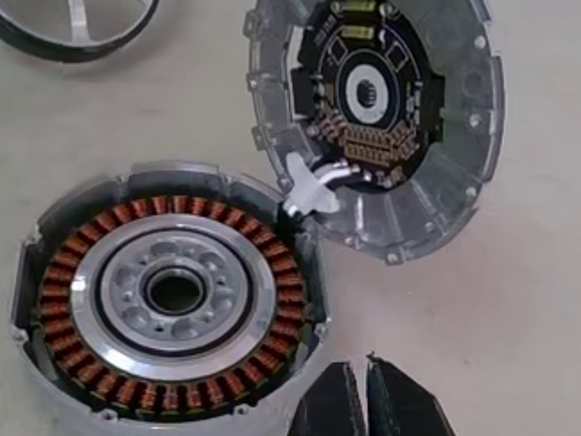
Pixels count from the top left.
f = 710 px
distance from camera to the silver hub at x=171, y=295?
Maybe 20.5 cm.
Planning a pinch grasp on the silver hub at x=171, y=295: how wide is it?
5.7 cm wide.
